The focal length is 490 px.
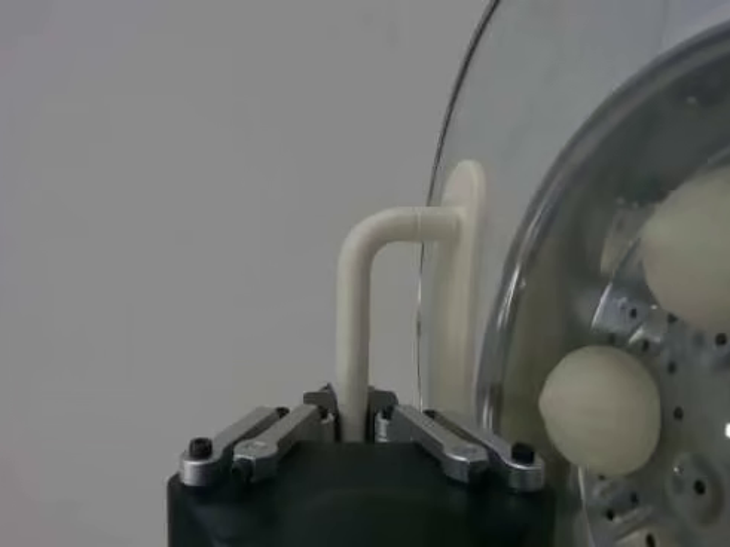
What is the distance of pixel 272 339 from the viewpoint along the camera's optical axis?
0.513 m

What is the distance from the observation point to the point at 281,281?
50.0cm

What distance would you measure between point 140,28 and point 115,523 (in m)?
0.523

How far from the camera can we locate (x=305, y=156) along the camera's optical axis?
0.484 m

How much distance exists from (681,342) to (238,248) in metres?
0.374

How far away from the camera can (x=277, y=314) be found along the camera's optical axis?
1.664 feet

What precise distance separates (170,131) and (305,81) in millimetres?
141

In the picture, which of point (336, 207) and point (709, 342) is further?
point (336, 207)

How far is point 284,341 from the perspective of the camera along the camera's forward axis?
1.690ft

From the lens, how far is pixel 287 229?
0.494 m

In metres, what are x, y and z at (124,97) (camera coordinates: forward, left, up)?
(0.458, 0.235, 0.171)

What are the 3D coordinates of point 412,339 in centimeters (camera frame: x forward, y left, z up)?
(56.2, -5.3, -7.5)

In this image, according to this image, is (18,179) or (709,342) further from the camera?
(18,179)

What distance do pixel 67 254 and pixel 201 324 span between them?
0.152 meters

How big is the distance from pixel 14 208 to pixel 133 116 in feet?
0.503

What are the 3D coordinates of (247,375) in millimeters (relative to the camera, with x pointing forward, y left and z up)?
(517, 127, -109)

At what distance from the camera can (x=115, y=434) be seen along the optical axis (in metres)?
0.508

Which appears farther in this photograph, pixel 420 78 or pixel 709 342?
pixel 420 78

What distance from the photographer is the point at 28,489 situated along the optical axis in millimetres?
497

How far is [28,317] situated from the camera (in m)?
0.476

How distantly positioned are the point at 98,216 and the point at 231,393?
22.8 centimetres
